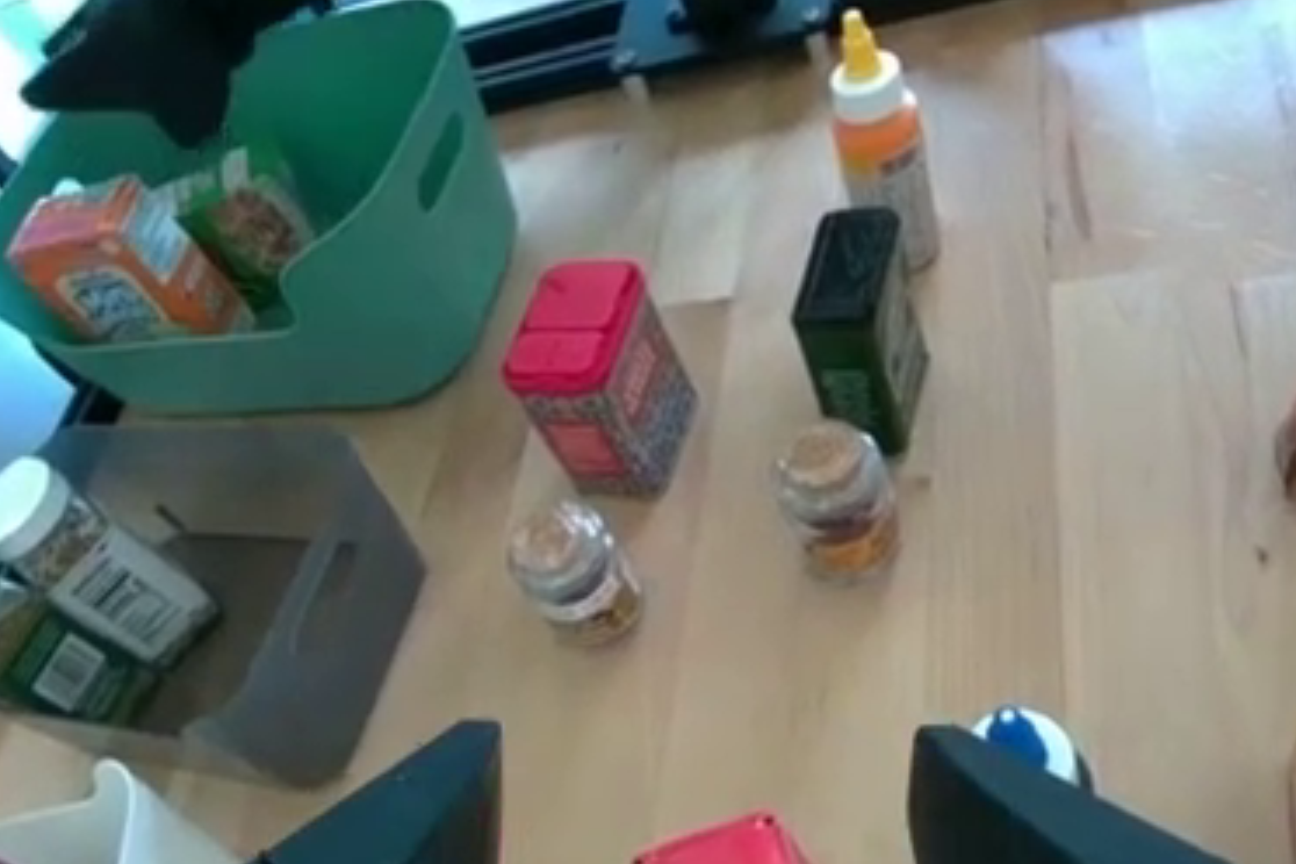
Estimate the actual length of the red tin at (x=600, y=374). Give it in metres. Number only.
0.103

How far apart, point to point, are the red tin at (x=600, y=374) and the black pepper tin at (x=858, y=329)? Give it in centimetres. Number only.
9.8

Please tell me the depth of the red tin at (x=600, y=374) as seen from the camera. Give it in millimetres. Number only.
435

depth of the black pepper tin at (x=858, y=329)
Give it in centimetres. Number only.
40.0

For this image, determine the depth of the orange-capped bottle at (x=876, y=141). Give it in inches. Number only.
17.8

